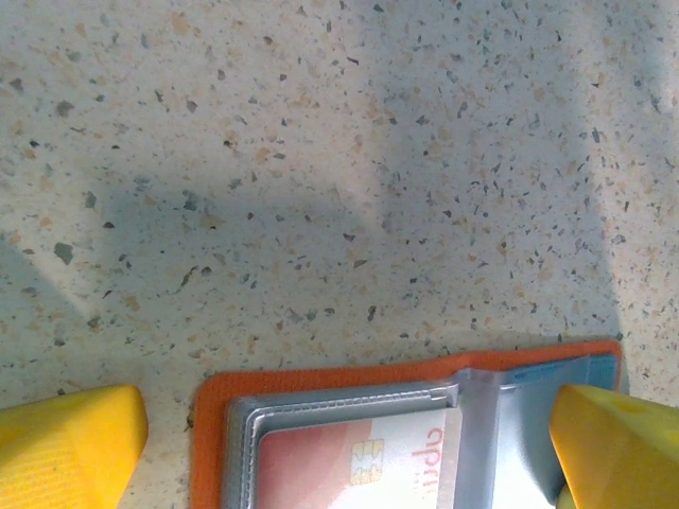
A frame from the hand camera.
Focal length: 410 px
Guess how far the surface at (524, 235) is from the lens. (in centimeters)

The surface at (524, 235) sits about 13.0 centimeters away.

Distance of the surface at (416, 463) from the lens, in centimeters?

The depth is 10.8 centimeters.

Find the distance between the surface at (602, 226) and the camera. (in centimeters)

The depth is 14.2 centimeters.

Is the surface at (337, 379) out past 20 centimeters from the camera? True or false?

False

